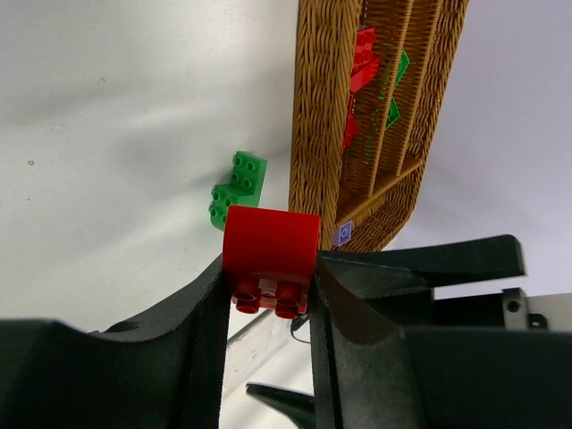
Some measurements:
Suppose a leash fixed at the camera lets a toy go as far as the green lego at pixel (243, 191) at most. Could the toy get to the red lego at pixel (269, 245)?
Options: no | yes
yes
A robot must reject the incorrect claim about distance to the camera. Which does it reject: the green lego at pixel (243, 191) is nearer or the red lego at pixel (269, 245) is nearer?
Options: the red lego is nearer | the green lego is nearer
the green lego is nearer
